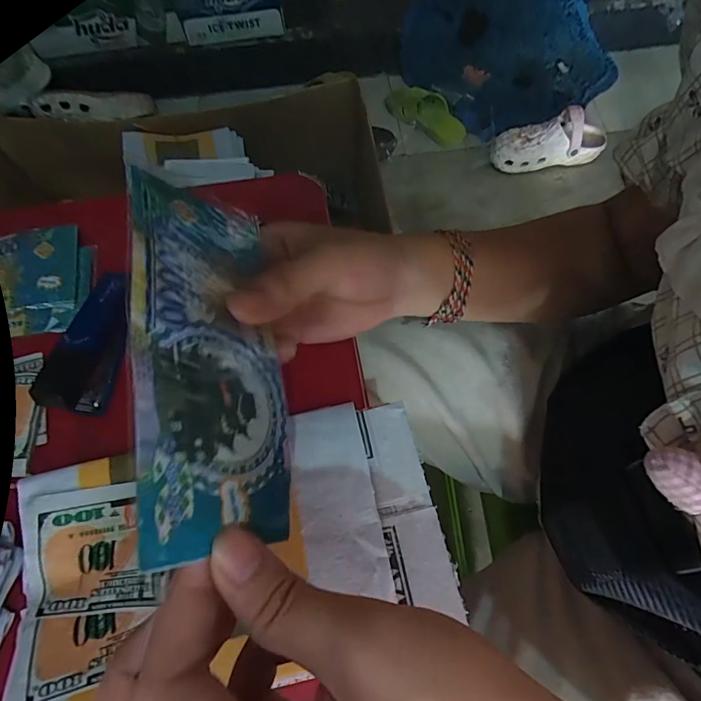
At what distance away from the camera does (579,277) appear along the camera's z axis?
1.000 ft

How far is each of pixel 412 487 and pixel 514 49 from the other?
122.9 centimetres

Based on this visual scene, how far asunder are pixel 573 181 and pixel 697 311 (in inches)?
36.05

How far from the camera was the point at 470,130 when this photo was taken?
1022 mm

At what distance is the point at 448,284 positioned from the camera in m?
0.267

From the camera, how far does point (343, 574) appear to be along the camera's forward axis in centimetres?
21.1

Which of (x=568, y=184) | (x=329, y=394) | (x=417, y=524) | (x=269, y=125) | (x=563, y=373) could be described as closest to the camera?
(x=417, y=524)

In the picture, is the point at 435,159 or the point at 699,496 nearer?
the point at 699,496

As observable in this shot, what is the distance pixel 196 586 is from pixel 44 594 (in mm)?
161

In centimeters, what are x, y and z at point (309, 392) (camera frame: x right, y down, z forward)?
(-2.6, 2.6, 25.7)

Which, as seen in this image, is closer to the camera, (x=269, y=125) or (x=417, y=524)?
(x=417, y=524)

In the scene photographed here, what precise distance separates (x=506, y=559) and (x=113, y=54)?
4.206ft

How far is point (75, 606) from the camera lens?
212mm

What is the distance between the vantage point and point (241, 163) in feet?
2.050

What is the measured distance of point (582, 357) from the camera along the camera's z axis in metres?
0.339

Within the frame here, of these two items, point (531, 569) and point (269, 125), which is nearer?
point (531, 569)

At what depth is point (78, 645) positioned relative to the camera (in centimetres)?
20.2

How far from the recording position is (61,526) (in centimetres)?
22.2

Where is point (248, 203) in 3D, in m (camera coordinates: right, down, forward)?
(-0.084, -0.121, 0.342)

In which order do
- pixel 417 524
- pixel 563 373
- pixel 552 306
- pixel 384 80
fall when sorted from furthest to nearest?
pixel 384 80 > pixel 563 373 > pixel 552 306 > pixel 417 524

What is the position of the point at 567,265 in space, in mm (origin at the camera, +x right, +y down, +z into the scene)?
(156, -61, 298)

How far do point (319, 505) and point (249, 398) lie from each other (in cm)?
9.5

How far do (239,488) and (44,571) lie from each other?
161mm
